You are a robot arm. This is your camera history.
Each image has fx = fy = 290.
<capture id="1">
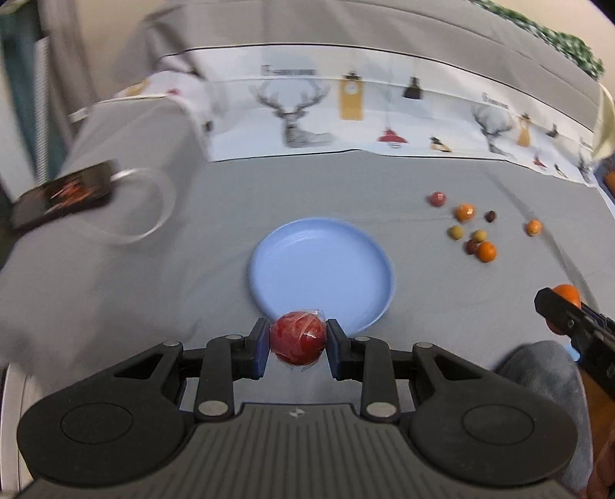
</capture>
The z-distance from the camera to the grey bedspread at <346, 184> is 544 millimeters.
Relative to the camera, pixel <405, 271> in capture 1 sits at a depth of 426 millimeters.
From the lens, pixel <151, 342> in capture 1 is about 276 millimeters away.
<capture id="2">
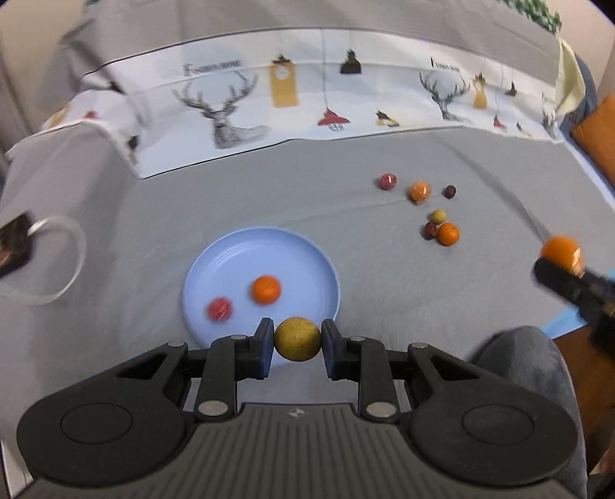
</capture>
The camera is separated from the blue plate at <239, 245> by 400 millimeters.
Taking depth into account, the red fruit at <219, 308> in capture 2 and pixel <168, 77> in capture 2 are 501 millimeters apart.
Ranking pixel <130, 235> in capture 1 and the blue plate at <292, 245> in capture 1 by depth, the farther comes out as the blue plate at <292, 245> in capture 1.
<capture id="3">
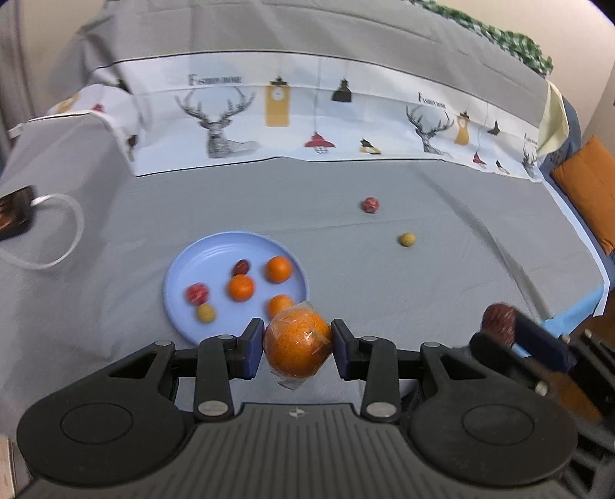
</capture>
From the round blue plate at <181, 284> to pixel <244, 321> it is 104 millimeters.
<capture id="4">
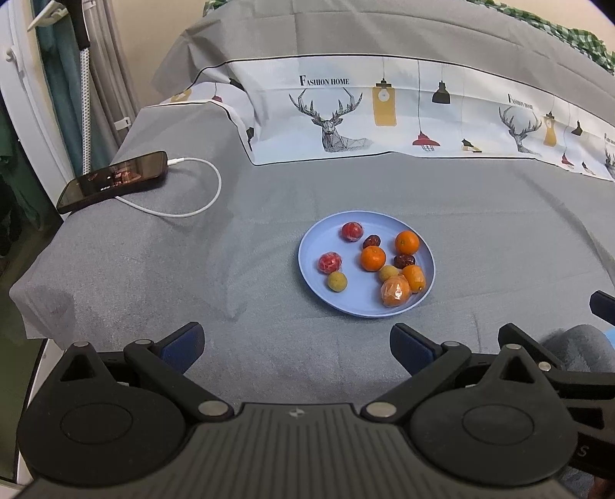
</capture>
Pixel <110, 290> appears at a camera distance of 224 millimeters.
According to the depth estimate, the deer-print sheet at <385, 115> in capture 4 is 663 millimeters from the camera.
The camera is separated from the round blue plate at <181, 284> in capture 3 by 376 millimeters.
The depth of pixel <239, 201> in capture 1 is 499 millimeters.
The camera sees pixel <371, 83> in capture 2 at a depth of 602 millimeters.
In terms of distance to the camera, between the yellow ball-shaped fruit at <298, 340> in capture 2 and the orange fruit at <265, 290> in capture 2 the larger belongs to the orange fruit.
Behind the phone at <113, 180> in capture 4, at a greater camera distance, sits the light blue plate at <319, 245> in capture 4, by 132 millimeters.
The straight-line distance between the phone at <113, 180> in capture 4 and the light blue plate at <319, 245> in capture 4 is 305 millimeters.
